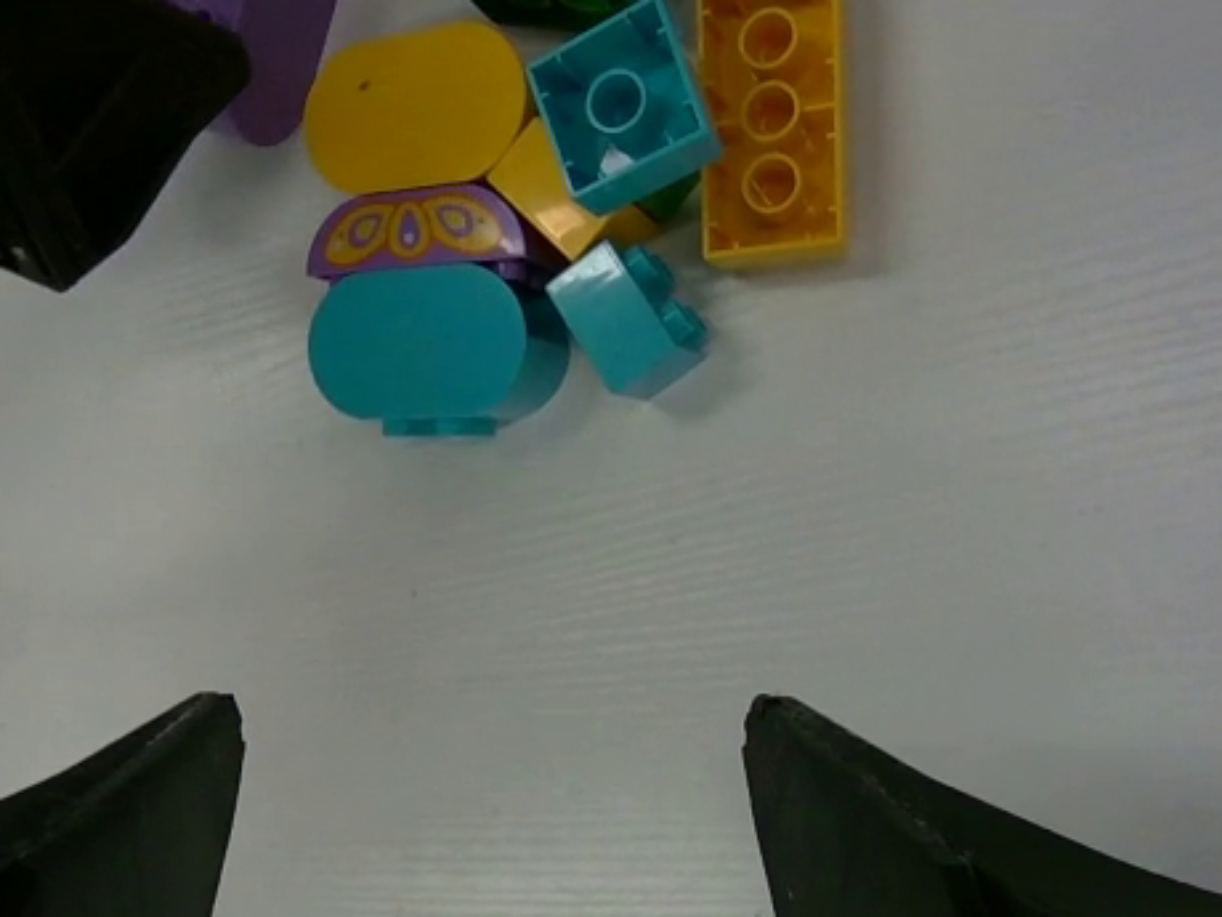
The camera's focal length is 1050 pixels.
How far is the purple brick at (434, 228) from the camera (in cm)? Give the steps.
Actual size ≈ 1.9 cm
Opposite edges: (434, 263), (435, 186)
Apparent size = √((435 − 434)² + (263 − 186)²) = 77 px
Depth = focal length × actual size / apparent size = 1050 × 1.9 / 77 = 25.9 cm
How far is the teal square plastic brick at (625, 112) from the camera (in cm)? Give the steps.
Actual size ≈ 3.6 cm
Opposite edges: (587, 32), (661, 188)
Apparent size = √((661 − 587)² + (188 − 32)²) = 173 px
Depth = focal length × actual size / apparent size = 1050 × 3.6 / 173 = 21.8 cm
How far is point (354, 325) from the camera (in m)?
0.270
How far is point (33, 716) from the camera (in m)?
0.376
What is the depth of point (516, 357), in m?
0.253
